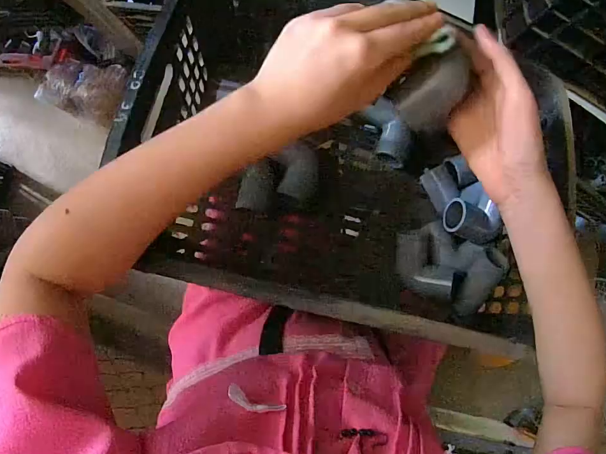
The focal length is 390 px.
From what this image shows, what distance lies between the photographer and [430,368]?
49.3cm

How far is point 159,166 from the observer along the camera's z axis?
0.248 metres

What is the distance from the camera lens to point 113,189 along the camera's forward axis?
0.778ft

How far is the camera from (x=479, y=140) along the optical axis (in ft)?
0.948

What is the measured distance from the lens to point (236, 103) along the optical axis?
263 mm

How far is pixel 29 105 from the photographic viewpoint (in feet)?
3.505

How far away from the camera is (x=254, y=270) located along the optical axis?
0.466 meters
